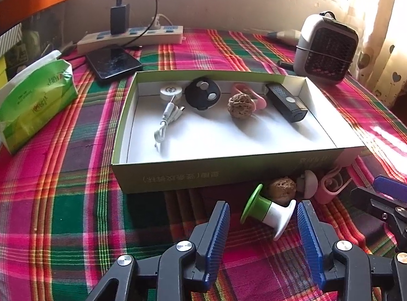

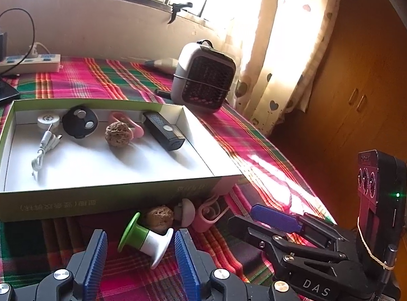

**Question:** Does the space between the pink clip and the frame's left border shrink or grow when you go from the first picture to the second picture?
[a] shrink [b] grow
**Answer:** [a]

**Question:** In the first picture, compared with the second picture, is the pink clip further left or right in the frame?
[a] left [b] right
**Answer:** [b]

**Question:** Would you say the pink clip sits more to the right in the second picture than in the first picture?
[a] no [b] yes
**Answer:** [a]

